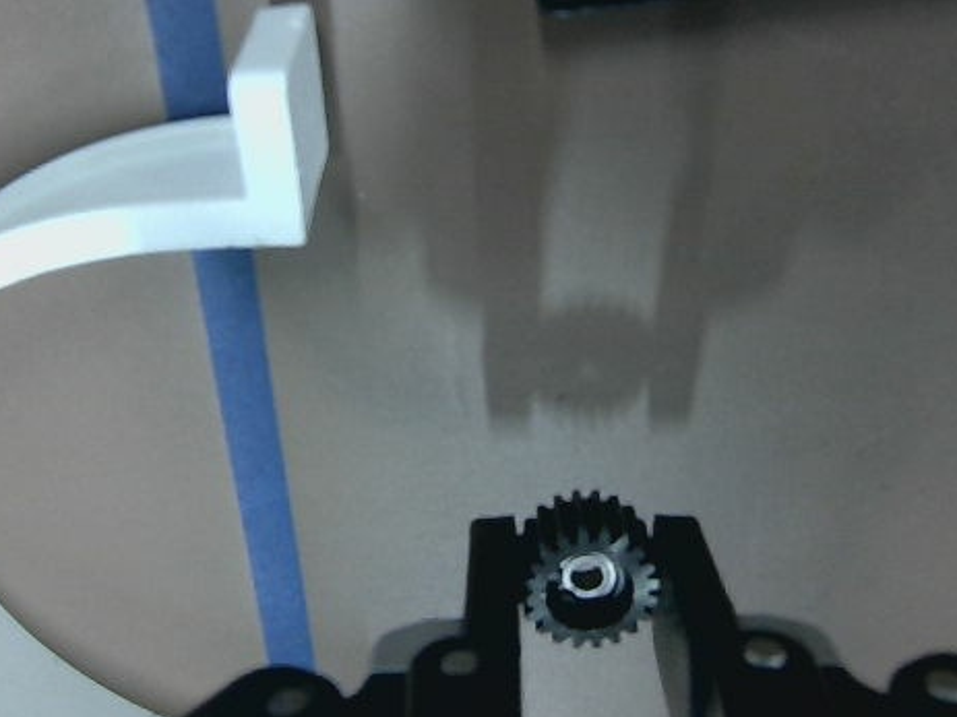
State the distance between the gripper fingertips and the bearing gear at pixel (x=583, y=585).
=> The gap is 0.2 in.
